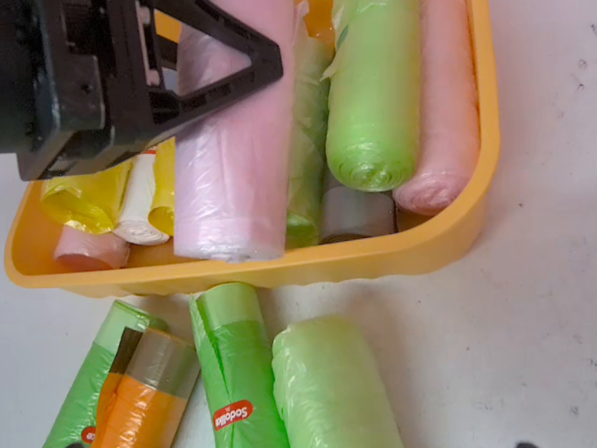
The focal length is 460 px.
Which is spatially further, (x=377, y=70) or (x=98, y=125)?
(x=377, y=70)

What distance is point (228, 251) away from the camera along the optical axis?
19.2 cm

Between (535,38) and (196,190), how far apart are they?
0.841 ft

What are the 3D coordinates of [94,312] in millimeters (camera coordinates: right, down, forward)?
(-172, 69, 384)

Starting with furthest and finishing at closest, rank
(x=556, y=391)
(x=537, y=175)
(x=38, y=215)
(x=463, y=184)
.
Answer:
(x=38, y=215)
(x=537, y=175)
(x=463, y=184)
(x=556, y=391)

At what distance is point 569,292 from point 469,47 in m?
0.147

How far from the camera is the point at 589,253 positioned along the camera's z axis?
0.777 ft

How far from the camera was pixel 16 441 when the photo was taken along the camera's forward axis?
1.177 feet

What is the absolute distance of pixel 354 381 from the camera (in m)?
0.222

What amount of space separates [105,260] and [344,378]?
0.228 metres

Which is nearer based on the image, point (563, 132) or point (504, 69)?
point (563, 132)

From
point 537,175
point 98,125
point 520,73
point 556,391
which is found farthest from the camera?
point 520,73

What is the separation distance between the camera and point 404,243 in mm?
206

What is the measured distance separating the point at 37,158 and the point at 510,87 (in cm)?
27.8

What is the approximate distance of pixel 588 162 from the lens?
0.842ft

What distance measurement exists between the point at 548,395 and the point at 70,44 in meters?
0.244

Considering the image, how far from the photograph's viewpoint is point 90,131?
0.164 m

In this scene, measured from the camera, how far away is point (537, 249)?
0.249 meters

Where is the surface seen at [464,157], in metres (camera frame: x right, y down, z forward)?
(0.089, -0.034, 0.244)

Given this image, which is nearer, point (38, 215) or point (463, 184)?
point (463, 184)

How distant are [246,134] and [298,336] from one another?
99 mm

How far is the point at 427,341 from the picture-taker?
255 mm

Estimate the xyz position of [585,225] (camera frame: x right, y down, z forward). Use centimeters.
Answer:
(15.3, 0.0, 24.3)
